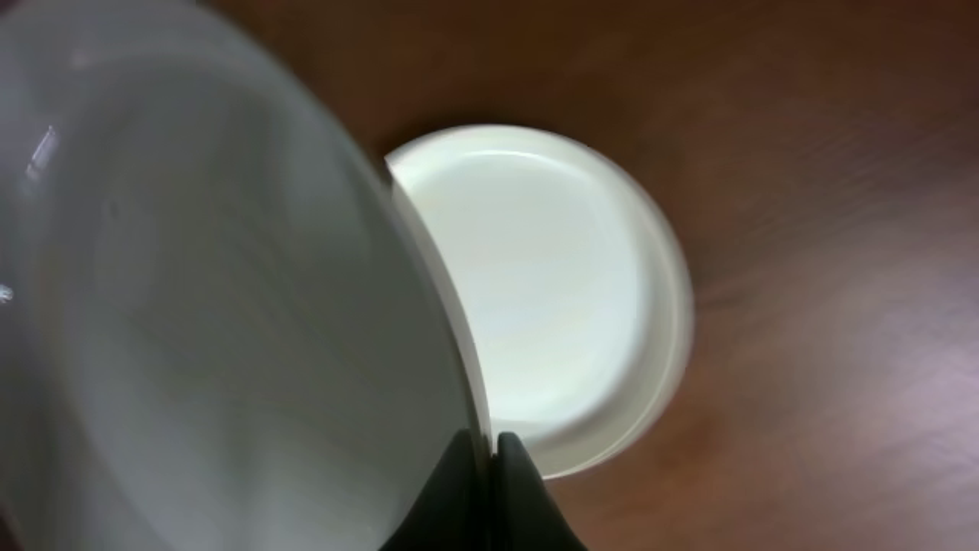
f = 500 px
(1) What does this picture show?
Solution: A dark gripper is at the rim of a large grey round dish, with a white round dish on a brown surface beyond it.
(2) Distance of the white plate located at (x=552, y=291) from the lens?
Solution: 26.4 centimeters
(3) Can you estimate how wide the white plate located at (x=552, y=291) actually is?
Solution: 11.7 centimeters
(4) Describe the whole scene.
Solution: The view looks down on a shiny brown surface with a white round dish resting on it. A large grey, glossy round dish fills the left side and partly covers the white one. Dark gripper fingertips come in from the bottom edge, at the rim of the grey dish.
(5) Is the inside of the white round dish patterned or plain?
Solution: Plain, with no pattern
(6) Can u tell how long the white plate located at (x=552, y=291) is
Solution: 18.5 centimeters
